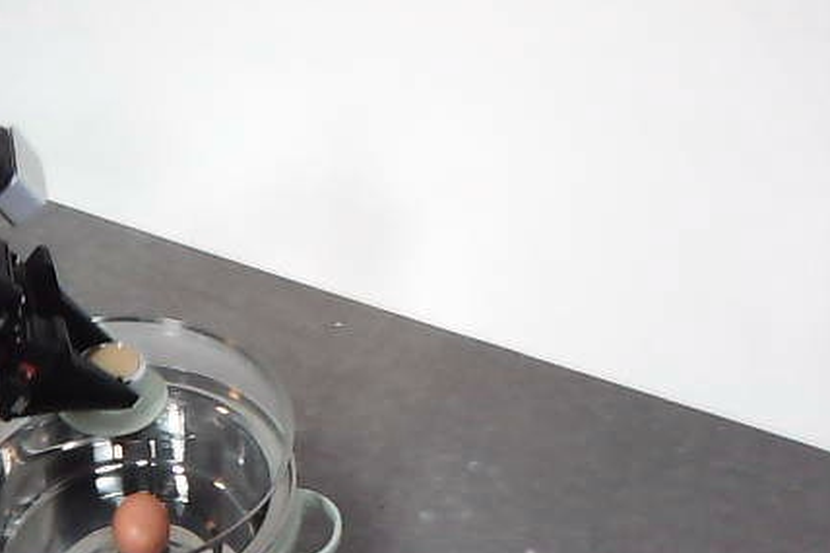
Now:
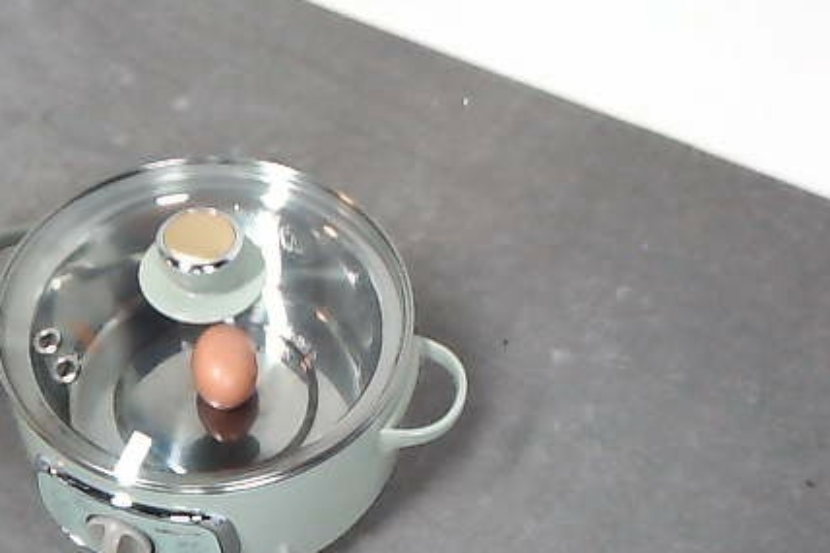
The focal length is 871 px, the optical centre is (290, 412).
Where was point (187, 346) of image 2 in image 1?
[110, 517]
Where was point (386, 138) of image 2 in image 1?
[273, 353]
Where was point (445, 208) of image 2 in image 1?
[324, 404]
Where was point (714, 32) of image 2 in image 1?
[520, 266]
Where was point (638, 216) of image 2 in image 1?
[481, 406]
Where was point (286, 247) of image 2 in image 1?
[189, 427]
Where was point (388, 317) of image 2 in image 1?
[274, 474]
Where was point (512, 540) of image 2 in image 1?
out of view
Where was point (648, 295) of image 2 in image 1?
[494, 466]
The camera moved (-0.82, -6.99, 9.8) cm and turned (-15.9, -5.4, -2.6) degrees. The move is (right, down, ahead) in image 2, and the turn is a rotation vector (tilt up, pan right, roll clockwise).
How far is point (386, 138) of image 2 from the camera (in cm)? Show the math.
Same point in image 1: (273, 353)
Lens distortion: small
Without the rotation = (273, 353) rotated by (15.9, 5.4, 2.6) degrees = (366, 99)
Disparity in y = 99 - 138 = -39 px
Pixels from centre = 99 - 412 = -313 px
Depth = (focal length · move down - pixels from centre · move ahead) / disparity = (871 · (-6.99) - (-313) · 9.8) / (-39) = (-6088.29 - (-3067.4)) / (-39) = -3020.89 / (-39) = 77.5 cm
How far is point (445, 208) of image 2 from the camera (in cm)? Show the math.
Same point in image 1: (324, 404)
Lens distortion: small
Without the rotation = (324, 404) rotated by (15.9, 5.4, 2.6) degrees = (417, 158)
Disparity in y = 158 - 208 = -50 px
Pixels from centre = 158 - 412 = -254 px
Depth = (focal length · move down - pixels from centre · move ahead) / disparity = (871 · (-6.99) - (-254) · 9.8) / (-50) = (-6088.29 - (-2489.2)) / (-50) = -3599.09 / (-50) = 72.0 cm
